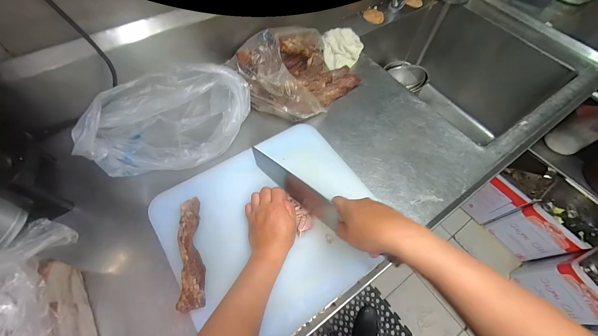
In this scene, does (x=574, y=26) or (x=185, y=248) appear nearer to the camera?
(x=185, y=248)

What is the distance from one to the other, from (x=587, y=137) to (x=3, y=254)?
6.041 ft

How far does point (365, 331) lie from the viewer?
1.043 metres

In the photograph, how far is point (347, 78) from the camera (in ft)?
2.279

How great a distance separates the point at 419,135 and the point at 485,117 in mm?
767

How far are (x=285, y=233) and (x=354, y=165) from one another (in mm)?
256

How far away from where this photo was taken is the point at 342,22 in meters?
0.915

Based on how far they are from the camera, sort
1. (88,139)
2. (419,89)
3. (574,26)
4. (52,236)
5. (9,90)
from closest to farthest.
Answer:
(52,236), (88,139), (9,90), (419,89), (574,26)

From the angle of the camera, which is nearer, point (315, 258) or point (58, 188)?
point (315, 258)

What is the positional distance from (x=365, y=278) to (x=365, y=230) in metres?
0.196

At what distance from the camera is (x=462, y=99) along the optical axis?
121.5 cm

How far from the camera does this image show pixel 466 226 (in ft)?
4.499

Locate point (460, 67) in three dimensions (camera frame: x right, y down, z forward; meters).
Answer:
(0.716, -0.446, 1.139)

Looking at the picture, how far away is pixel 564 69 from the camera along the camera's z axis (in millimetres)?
835

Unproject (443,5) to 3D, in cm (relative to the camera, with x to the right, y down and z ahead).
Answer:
(56.2, -63.1, 99.6)

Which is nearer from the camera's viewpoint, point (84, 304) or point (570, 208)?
point (84, 304)

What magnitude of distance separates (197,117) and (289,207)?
1.178 feet

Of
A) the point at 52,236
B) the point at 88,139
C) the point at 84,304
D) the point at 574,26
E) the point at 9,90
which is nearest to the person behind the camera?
the point at 52,236

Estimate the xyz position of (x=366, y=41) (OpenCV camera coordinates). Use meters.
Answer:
(0.280, -0.522, 1.062)

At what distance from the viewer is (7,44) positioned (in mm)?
485

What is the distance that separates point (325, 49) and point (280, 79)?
0.260 m

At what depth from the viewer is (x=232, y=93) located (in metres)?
0.561

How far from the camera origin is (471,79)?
1.138 m
